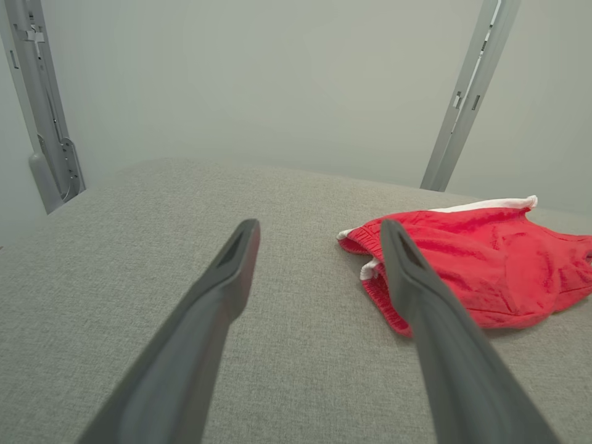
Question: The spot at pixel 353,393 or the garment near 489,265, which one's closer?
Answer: spot at pixel 353,393

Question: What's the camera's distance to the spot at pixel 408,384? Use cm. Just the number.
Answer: 21.2

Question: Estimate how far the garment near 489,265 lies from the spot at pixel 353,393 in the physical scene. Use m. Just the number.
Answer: 0.157

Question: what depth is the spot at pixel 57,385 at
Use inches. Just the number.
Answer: 7.6

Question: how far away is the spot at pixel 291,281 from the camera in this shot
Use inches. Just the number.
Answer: 11.0

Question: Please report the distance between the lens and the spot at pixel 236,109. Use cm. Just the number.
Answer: 74.7

